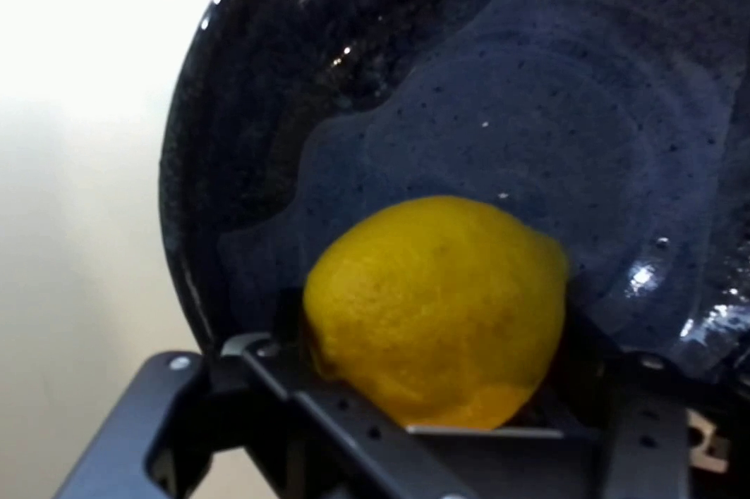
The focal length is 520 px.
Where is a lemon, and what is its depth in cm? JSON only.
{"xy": [438, 309], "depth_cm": 12.9}
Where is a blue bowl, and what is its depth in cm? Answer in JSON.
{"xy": [515, 126], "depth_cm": 16.9}
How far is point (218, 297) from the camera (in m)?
0.149
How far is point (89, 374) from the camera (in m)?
0.215
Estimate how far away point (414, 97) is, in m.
0.174
